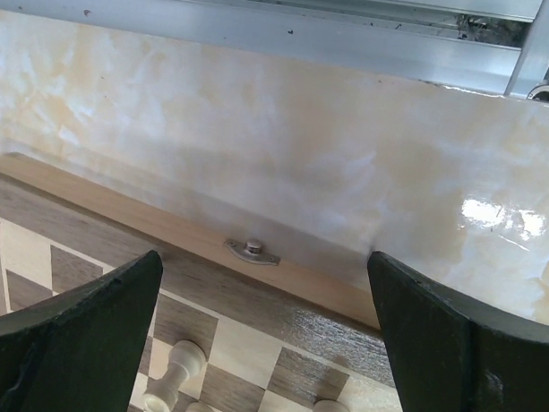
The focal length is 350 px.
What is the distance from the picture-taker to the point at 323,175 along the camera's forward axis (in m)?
0.142

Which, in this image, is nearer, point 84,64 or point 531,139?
point 531,139

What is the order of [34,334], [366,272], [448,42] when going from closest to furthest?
[34,334]
[448,42]
[366,272]

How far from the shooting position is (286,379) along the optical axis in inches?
6.13

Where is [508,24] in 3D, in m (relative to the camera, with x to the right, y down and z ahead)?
(0.083, -0.064, 0.124)

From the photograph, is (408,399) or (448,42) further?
(448,42)

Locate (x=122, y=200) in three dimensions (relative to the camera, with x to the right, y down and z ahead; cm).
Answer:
(-7.4, -0.3, 17.1)

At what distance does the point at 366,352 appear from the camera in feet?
0.451

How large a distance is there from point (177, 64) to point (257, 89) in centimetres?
3.6

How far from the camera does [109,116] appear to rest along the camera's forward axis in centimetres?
16.2

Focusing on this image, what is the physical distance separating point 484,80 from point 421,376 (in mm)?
107

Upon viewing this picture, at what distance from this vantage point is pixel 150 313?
0.135m

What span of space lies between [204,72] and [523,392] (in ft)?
0.454

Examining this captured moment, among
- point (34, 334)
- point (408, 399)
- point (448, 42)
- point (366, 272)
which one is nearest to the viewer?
point (34, 334)

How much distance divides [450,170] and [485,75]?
38 mm

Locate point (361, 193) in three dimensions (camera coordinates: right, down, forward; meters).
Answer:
(0.035, -0.005, 0.140)

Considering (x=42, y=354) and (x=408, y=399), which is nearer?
(x=42, y=354)

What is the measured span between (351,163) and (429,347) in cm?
7.1

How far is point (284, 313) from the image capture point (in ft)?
0.467

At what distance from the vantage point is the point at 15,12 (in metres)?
0.157

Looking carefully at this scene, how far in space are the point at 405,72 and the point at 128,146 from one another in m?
0.125

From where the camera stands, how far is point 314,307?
138 millimetres

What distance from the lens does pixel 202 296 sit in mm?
152
